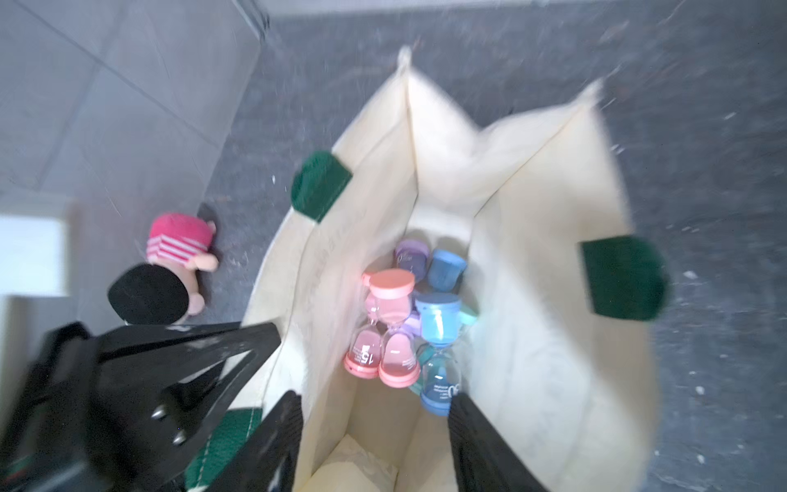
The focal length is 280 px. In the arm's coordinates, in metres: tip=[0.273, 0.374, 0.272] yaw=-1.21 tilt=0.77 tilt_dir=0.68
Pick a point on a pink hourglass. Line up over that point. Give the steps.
Pink hourglass: at (365, 347)
Going straight down, the gripper lands at: (438, 354)
Gap right in the picture ≈ -0.071 m
Gap up in the picture ≈ 0.004 m
Picture right, in the arm's axes = (cos(yaw), sin(yaw)) = (cos(-1.21), sin(-1.21)) = (0.353, -0.936)
Picture up, in the arm's axes = (-sin(yaw), cos(yaw)) = (0.936, 0.353)
Move = gap right · picture right + gap up · picture up = -0.071 · (0.353, -0.936) + 0.004 · (0.936, 0.353) = (-0.021, 0.068) m
New position = tip + move = (0.273, 0.374) + (-0.021, 0.068) = (0.252, 0.442) m
Distance to move = √((-0.021)² + 0.068²) = 0.071 m
Already lined up (within 0.02 m)? 0.071 ≥ 0.02, so no
